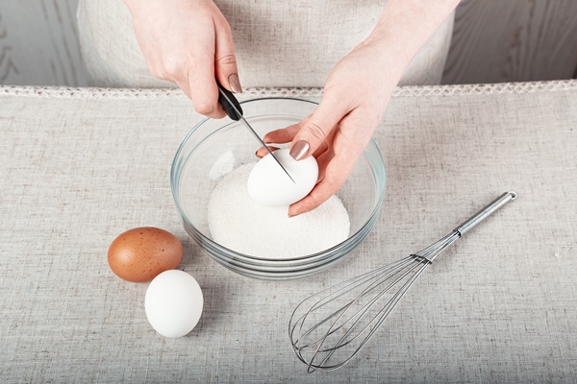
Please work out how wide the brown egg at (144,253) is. roughly 4.1cm
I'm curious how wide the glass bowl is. roughly 17.8cm
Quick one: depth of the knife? roughly 67.8cm
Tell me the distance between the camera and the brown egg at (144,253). roughly 66.6cm
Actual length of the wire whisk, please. roughly 20.9cm
